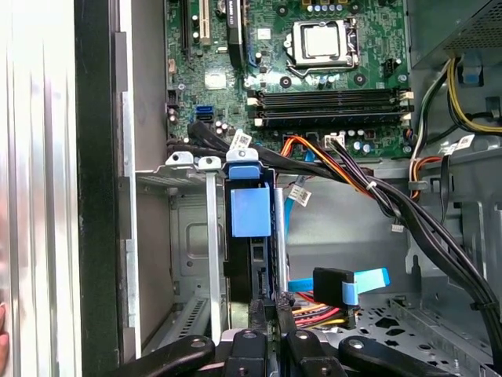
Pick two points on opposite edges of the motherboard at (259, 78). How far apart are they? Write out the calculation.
Real size ≈ 24.4 cm
Endpoints: (167, 78), (408, 78)
Apparent size = 408 - 167 = 241 px
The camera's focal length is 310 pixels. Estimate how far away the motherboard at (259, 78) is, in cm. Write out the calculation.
Depth = focal length × real size / apparent size = 310 × 24.4 / 241 = 31.4 cm
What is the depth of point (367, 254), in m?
0.324
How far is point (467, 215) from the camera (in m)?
0.300
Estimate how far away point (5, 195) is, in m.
0.330
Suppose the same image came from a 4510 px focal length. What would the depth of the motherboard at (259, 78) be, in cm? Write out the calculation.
Depth = focal length × real size / apparent size = 4510 × 24.4 / 241 = 456.6 cm
